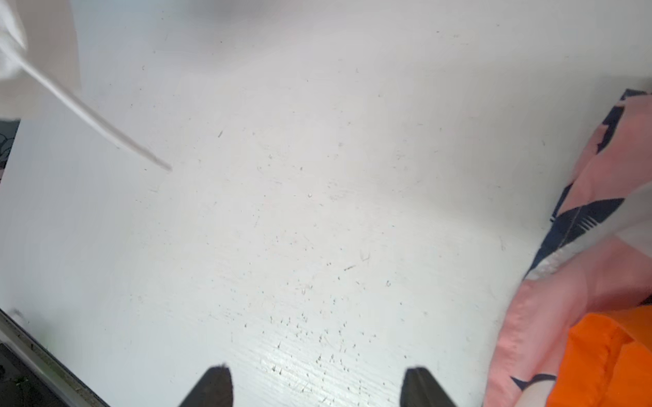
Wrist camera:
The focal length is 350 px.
Compute the depth of the spot at pixel x=450, y=283 in camera coordinates. 9.8 inches
What's the camera depth reading for the spot at pixel x=540, y=118? 9.4 inches
Depth check: which is nearer the camera, the spot at pixel x=84, y=283 or the spot at pixel x=264, y=113? The spot at pixel x=264, y=113
Which is nearer to the camera, would you say: the spot at pixel x=189, y=386 or the spot at pixel x=381, y=224? The spot at pixel x=381, y=224
Please estimate how far the spot at pixel x=264, y=113 lies from the spot at pixel x=450, y=283. 8.5 inches
Estimate the real-world distance between the spot at pixel x=189, y=386 and the spot at pixel x=577, y=35. 16.1 inches
distance from the spot at pixel x=540, y=118 to the spot at pixel x=381, y=224? 5.0 inches
From where this photo was taken, how far away is the spot at pixel x=577, y=35? 9.3 inches
